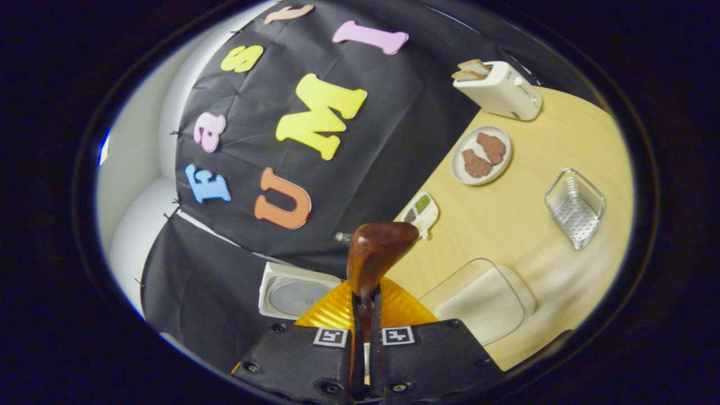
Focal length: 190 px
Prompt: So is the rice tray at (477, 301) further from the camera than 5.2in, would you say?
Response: Yes.

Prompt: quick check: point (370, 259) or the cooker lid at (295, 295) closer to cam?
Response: Point (370, 259).

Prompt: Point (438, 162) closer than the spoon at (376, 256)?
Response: No.

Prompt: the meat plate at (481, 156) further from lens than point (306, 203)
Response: No.

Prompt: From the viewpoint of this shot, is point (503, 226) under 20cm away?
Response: No.

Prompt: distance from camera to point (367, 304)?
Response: 4in.

